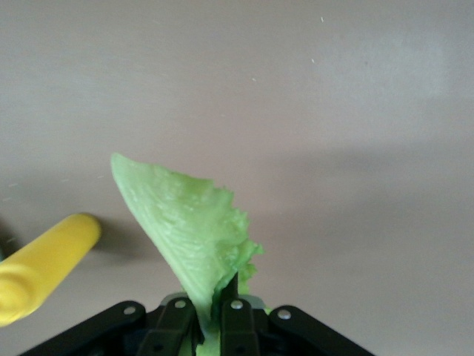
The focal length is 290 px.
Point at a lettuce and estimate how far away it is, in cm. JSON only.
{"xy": [188, 216], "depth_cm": 13.8}
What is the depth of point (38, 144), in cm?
33.5
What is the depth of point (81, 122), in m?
0.333
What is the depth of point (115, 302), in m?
0.384
